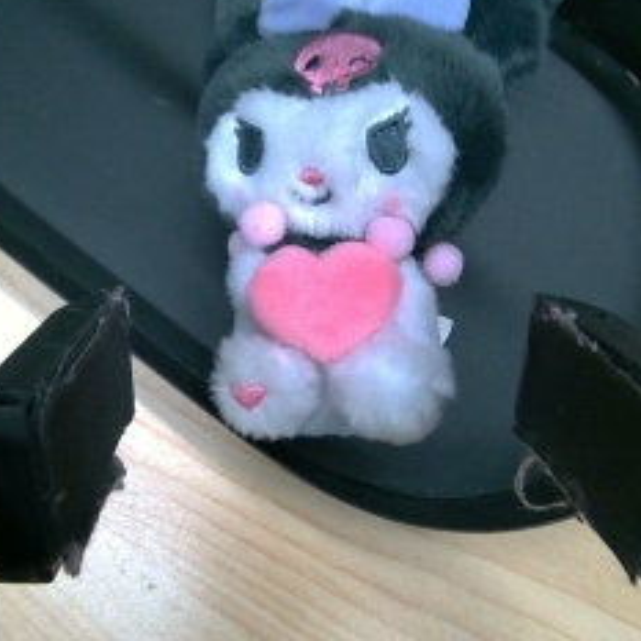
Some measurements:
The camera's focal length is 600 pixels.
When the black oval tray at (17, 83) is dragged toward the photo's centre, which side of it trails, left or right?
left
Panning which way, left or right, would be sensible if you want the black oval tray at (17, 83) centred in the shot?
left
